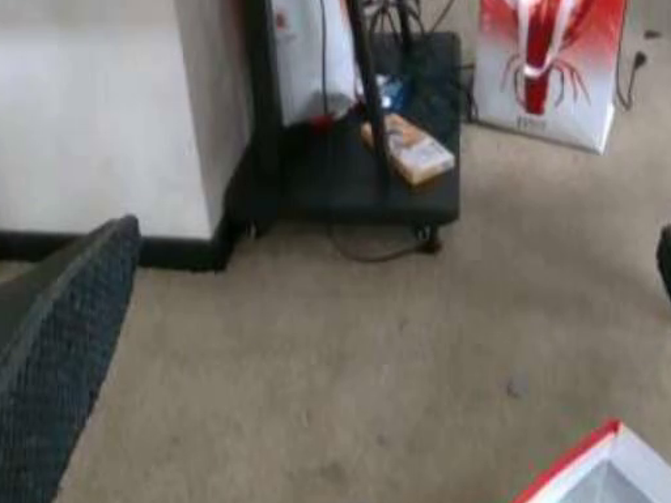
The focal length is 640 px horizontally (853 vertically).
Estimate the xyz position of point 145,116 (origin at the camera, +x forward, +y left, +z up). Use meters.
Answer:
(1.003, 0.303, 0.160)

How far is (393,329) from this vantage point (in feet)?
3.202

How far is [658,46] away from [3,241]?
159.5 centimetres

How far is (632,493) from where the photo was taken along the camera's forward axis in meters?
0.429

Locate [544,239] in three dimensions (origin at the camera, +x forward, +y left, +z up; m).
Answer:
(1.107, -0.364, 0.015)

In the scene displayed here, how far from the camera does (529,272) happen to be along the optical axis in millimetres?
1049

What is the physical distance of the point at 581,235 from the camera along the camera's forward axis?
1.106 meters

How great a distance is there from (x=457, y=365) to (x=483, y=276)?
0.571 ft

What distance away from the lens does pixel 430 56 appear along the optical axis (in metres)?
1.459

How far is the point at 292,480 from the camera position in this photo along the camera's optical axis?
0.805 metres

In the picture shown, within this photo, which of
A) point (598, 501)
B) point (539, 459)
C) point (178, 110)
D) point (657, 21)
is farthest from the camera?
point (657, 21)

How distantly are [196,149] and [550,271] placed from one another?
1.958 feet

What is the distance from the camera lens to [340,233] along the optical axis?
3.799 ft

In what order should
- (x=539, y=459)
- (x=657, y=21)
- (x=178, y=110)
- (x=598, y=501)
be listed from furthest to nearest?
(x=657, y=21), (x=178, y=110), (x=539, y=459), (x=598, y=501)

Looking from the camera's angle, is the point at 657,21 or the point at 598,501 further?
the point at 657,21

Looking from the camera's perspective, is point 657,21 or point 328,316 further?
point 657,21

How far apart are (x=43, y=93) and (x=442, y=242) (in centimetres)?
69.0

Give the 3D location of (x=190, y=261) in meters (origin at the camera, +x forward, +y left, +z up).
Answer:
(1.107, 0.254, -0.014)

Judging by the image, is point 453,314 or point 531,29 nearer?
point 453,314

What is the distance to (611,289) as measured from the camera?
100.9cm

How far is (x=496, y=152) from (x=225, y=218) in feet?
1.899

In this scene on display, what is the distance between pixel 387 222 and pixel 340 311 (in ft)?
0.489

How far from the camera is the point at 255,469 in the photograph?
81.8 centimetres
